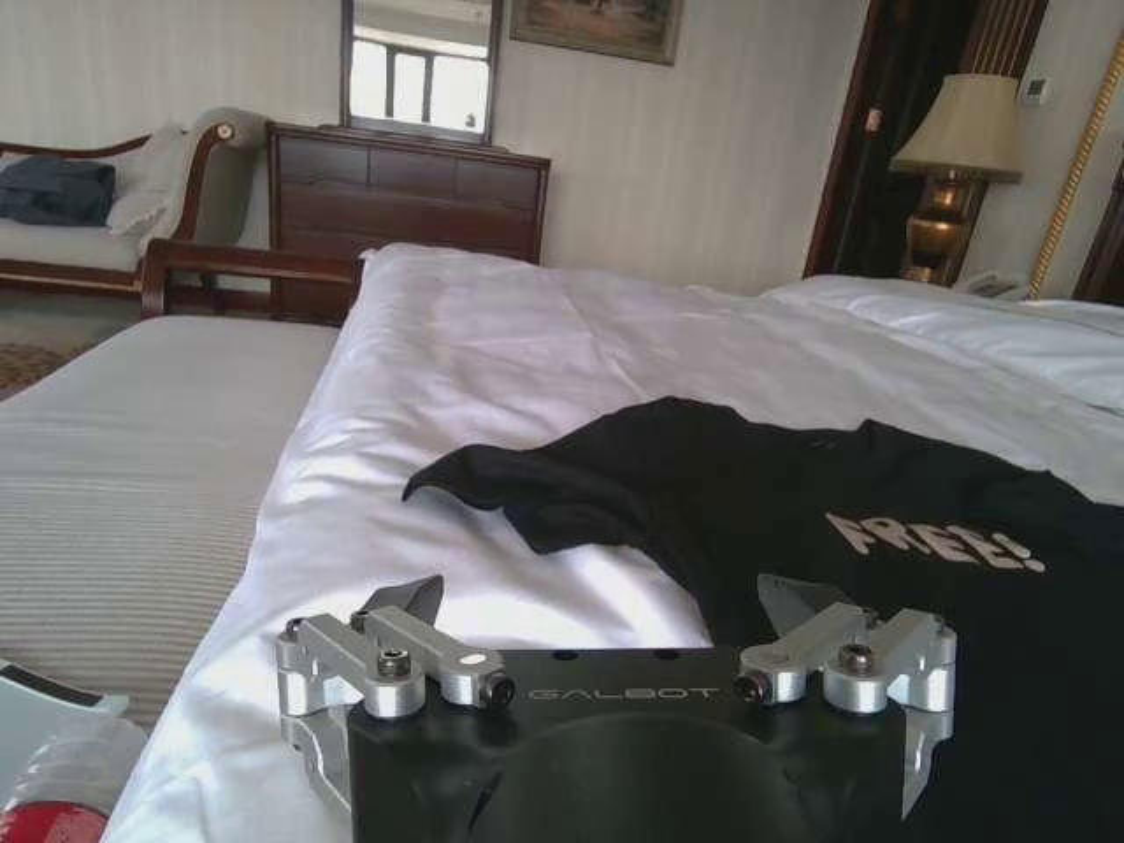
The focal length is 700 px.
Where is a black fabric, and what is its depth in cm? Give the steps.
Pixel: (44, 192)
Edge pixels: (57, 158), (57, 225)
Apparent size = 225 − 158 = 67 px
Physical size ≈ 26.6 cm
Depth = focal length × physical size ÷ apparent size = 700 × 26.6 ÷ 67 = 277.9 cm
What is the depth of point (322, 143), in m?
2.795
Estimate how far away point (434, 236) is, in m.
3.014
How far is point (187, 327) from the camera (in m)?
1.393
